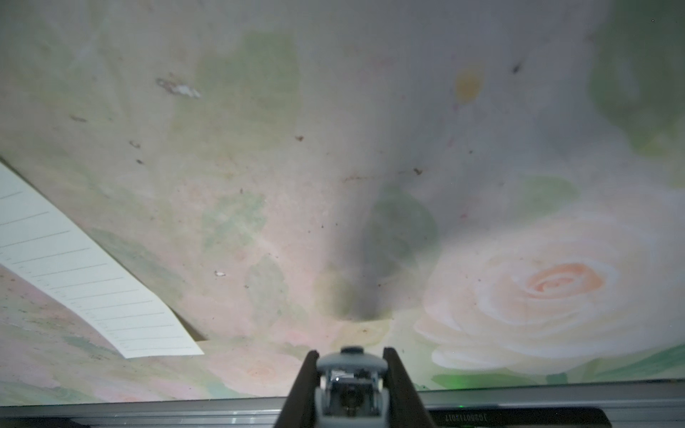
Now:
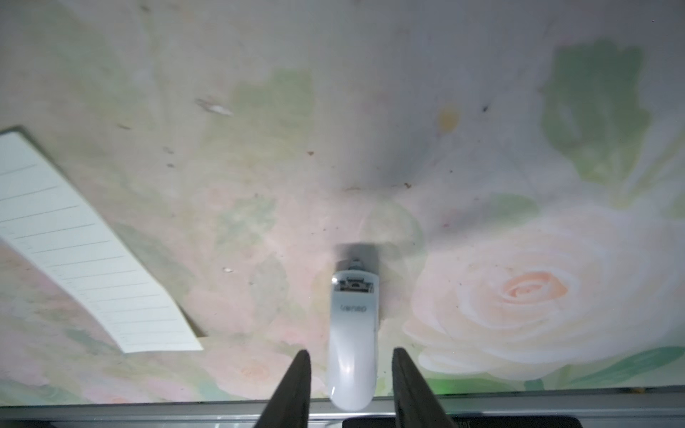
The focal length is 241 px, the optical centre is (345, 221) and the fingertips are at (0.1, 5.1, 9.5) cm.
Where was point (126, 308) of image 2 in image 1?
[120, 316]
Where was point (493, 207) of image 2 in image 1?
[521, 193]
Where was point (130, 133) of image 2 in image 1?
[87, 125]
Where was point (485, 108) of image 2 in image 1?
[515, 68]
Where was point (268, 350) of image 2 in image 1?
[272, 351]
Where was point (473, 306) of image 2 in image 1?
[492, 303]
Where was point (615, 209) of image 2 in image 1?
[671, 190]
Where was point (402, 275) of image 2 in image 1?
[413, 272]
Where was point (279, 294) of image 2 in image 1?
[278, 296]
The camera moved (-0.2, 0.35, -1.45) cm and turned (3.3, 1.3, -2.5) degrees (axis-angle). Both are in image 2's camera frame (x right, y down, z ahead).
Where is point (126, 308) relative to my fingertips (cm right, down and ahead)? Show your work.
Match in image 1: (120, 316)
Lens distortion: small
Without the rotation = (120, 316) rotated by (-3.3, -1.3, 2.5) degrees = (99, 324)
Parallax in x = 99 - 126 = -27 px
Pixels from centre = 99 - 345 = -246 px
Depth = (focal length * move right - pixels from centre * move ahead) / parallax = (241 * (-0.2) - (-246) * (-1.45)) / (-27) = (-48.2 - 356.7) / (-27) = -404.9 / (-27) = 15.0 cm
Right of the camera ≈ -13.7 cm
Down from the camera ≈ 5.1 cm
From the fingertips = (right, down, depth) - fingertips = (-13.7, 5.1, 15.0) - (0.1, 5.1, 9.5) = (-13.8, 0.0, 5.5) cm
Between the fingers? no
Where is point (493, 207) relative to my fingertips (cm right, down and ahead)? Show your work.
Match in image 1: (521, 193)
Lens distortion: small
Without the rotation = (521, 193) rotated by (-3.3, -1.3, 2.5) degrees = (513, 215)
Parallax in x = 513 - 493 = 20 px
Pixels from centre = 513 - 345 = 168 px
Depth = (focal length * move right - pixels from centre * move ahead) / parallax = (241 * (-0.2) - 168 * (-1.45)) / 20 = (-48.2 - (-243.6)) / 20 = 195.4 / 20 = 9.8 cm
Right of the camera = (x - centre x) * depth / focal length = (493 - 345) * 9.8 / 241 = 6.0 cm
Down from the camera = (y - centre y) * depth / focal length = (207 - 221) * 9.8 / 241 = -0.6 cm
From the fingertips = (right, down, depth) - fingertips = (6.0, -0.6, 9.8) - (0.1, 5.1, 9.5) = (5.9, -5.7, 0.3) cm
Between the fingers? no
